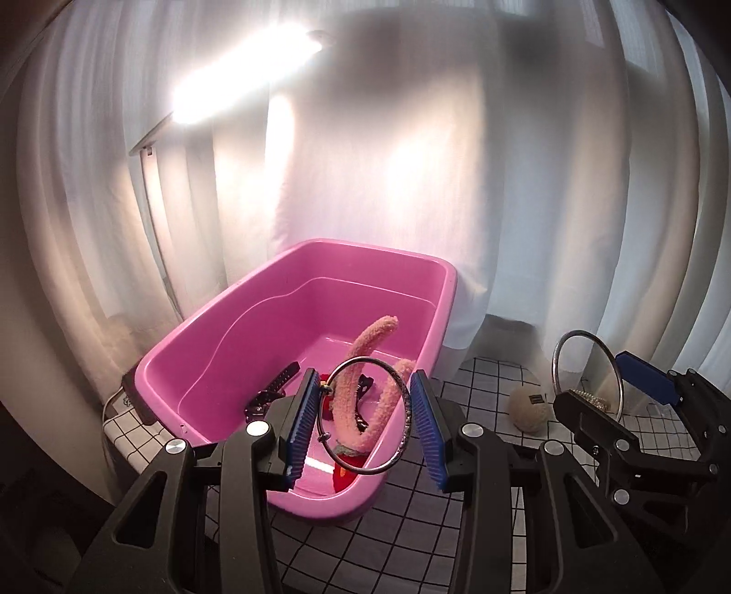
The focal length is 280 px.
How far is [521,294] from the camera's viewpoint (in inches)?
15.78

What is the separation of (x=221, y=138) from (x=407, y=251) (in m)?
0.36

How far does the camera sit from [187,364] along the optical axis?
0.836 ft

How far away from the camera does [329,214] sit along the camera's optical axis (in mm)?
426

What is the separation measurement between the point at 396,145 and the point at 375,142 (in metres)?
0.04

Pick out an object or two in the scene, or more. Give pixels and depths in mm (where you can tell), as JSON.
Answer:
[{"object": "pink tub", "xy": [256, 293], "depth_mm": 348}, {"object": "pink fuzzy headband", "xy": [366, 352]}, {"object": "dark watch", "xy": [274, 389], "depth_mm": 391}, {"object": "beige pompom", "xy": [530, 409], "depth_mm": 327}, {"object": "pearl hair clip", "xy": [593, 400]}, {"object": "silver bangle", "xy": [405, 414]}]

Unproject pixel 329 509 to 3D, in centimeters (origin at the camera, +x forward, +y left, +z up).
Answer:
(12.0, 2.0, -11.0)

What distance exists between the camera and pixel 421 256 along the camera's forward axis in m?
0.38

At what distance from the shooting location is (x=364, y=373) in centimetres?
44.2

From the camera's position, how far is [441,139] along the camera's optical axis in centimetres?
28.2

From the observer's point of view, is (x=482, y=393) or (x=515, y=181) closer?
(x=515, y=181)

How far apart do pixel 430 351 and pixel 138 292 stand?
484 mm

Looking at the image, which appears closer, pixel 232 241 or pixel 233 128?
pixel 233 128

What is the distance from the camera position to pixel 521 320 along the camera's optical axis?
0.42 meters

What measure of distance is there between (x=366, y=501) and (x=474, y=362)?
0.38m

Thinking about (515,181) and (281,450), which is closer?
(281,450)

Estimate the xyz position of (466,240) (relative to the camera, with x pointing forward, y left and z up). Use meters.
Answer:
(0.323, -0.122, 0.078)

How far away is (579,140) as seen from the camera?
0.22 metres
